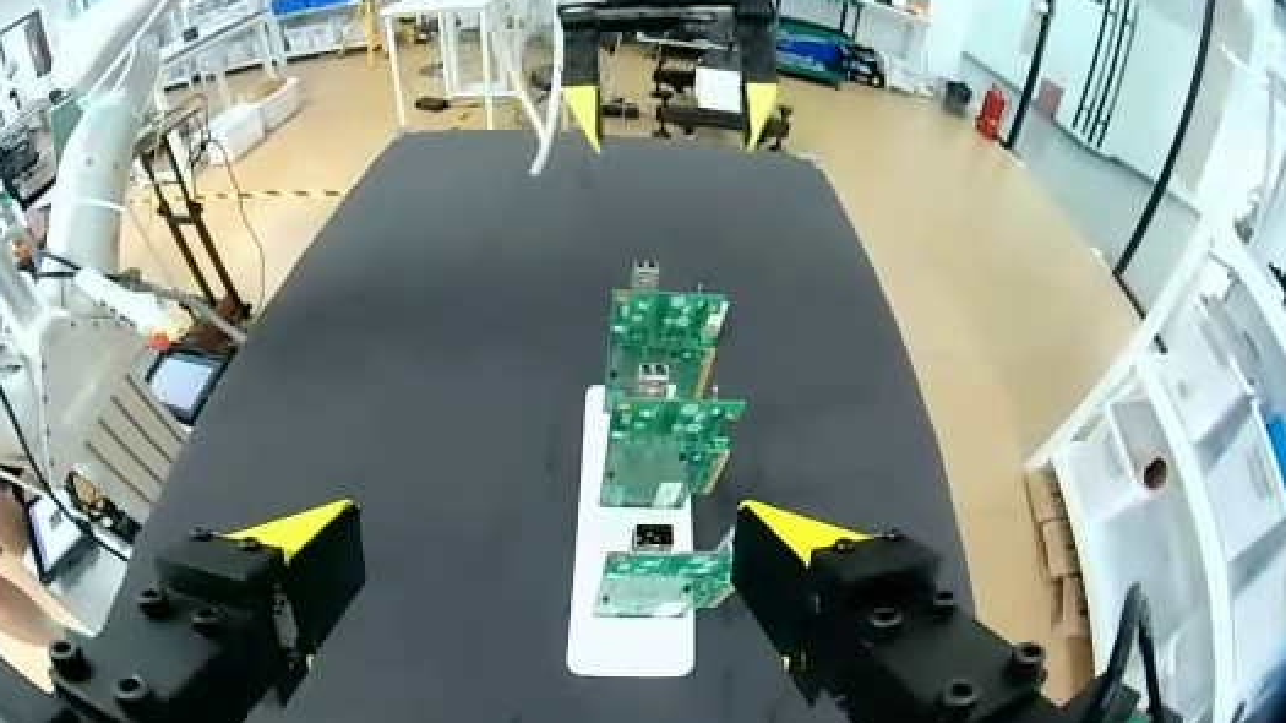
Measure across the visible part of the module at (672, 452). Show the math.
Physical size: about 6.7 cm
Opposite edges: (609, 451), (729, 454)
Apparent size = sqrt((729 - 609)^2 + (454 - 451)^2) = 120 px
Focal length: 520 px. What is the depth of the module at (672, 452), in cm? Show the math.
Depth = focal length * physical size / apparent size = 520 * 6.7 / 120 = 29.0 cm
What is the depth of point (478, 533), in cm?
33.9
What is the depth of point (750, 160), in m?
0.693
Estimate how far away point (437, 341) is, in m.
0.466
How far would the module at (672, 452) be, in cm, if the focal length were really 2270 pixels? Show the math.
Depth = focal length * physical size / apparent size = 2270 * 6.7 / 120 = 126.7 cm
